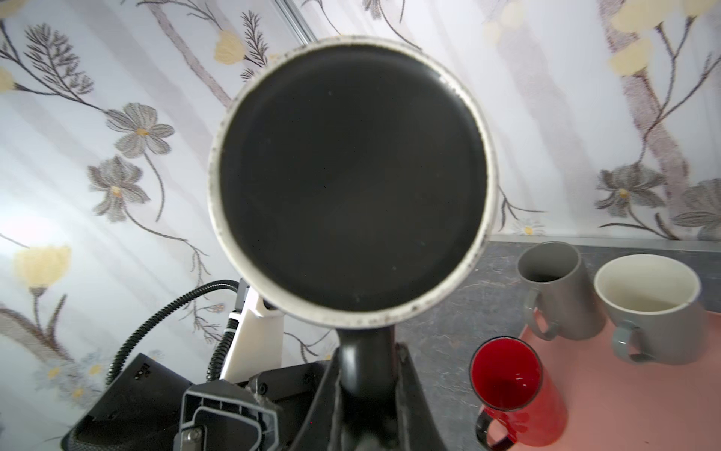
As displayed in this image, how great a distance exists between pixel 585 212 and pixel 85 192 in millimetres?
971

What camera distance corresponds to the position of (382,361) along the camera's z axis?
68 millimetres

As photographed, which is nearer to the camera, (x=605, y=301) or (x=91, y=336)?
(x=605, y=301)

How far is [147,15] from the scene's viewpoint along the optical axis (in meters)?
0.541

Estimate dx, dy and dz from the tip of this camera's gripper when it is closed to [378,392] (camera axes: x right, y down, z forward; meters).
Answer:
(0.003, -0.007, -0.026)

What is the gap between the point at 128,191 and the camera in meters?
0.523

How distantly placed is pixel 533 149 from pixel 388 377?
0.552 metres

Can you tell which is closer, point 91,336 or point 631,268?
point 631,268

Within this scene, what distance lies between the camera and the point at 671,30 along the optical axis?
29.9cm

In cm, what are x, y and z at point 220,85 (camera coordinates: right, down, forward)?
(-35.8, -29.4, 60.5)

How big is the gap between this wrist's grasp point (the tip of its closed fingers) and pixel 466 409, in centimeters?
40.7

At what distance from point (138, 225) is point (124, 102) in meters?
0.239

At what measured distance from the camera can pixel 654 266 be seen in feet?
0.960

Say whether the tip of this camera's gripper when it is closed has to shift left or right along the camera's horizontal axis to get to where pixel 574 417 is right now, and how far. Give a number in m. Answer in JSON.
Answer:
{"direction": "right", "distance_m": 0.250}

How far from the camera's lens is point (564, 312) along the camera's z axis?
348 mm

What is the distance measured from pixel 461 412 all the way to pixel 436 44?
1.993 ft

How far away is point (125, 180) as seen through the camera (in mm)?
522

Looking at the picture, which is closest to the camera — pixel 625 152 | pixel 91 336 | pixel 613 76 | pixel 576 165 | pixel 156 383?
pixel 156 383

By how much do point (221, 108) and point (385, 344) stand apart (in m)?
0.702

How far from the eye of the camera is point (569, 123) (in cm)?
42.7

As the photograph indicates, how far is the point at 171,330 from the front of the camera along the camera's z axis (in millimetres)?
551

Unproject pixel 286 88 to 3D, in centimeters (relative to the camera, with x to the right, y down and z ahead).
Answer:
(-2.3, -3.3, 7.0)

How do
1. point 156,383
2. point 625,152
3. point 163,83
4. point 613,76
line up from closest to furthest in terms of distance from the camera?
point 156,383, point 613,76, point 625,152, point 163,83

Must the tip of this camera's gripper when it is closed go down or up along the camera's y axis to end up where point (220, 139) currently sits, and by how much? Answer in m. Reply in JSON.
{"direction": "up", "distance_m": 0.069}

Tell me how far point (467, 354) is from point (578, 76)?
1.512 ft

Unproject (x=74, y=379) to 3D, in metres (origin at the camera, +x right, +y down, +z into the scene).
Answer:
(-0.557, 0.286, 0.478)

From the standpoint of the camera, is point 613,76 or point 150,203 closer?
point 613,76
